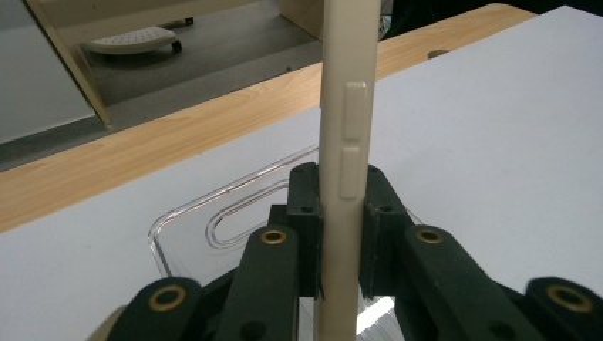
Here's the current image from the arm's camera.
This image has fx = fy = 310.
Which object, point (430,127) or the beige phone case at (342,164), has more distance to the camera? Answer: Point (430,127)
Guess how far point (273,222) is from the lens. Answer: 8.6 centimetres
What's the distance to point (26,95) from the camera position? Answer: 101.2 centimetres
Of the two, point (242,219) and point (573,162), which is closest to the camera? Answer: Point (242,219)
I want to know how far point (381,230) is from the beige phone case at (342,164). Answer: 2.0 centimetres
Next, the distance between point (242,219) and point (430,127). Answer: 19.0 centimetres
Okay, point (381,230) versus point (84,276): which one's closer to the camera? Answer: Point (381,230)
